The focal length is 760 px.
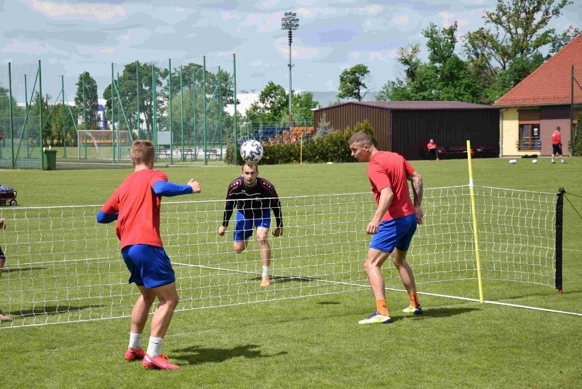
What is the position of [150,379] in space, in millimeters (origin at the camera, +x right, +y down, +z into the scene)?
(-1139, 1497, 6133)

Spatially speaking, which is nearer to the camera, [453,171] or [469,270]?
[469,270]

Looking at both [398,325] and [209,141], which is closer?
[398,325]

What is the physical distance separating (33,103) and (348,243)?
116ft

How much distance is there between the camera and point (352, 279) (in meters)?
10.8

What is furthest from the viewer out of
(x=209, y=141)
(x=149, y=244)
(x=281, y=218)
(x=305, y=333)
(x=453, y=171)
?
(x=209, y=141)

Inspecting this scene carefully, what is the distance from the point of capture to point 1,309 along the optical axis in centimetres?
880

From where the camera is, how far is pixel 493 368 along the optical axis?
6359 millimetres

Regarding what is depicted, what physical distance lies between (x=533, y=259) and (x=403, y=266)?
4.88m

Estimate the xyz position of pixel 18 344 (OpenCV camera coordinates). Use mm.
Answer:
(-2636, 1445, 7301)

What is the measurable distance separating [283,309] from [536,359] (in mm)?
3140

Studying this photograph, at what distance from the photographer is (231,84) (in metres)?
48.0

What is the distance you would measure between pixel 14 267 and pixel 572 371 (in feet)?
27.3

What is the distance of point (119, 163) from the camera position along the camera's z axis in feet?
169

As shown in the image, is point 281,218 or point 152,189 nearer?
point 152,189

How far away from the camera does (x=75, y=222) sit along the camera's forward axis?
17.3 meters

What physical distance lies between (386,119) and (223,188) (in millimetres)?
31588

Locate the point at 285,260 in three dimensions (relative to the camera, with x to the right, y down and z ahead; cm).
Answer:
(-9, 109, 1255)

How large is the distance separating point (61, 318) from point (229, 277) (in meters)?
3.01

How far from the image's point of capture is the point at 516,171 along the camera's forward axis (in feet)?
112

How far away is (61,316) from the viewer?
28.0ft

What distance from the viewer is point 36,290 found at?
9.84m

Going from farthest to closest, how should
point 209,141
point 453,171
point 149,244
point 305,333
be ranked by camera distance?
1. point 209,141
2. point 453,171
3. point 305,333
4. point 149,244
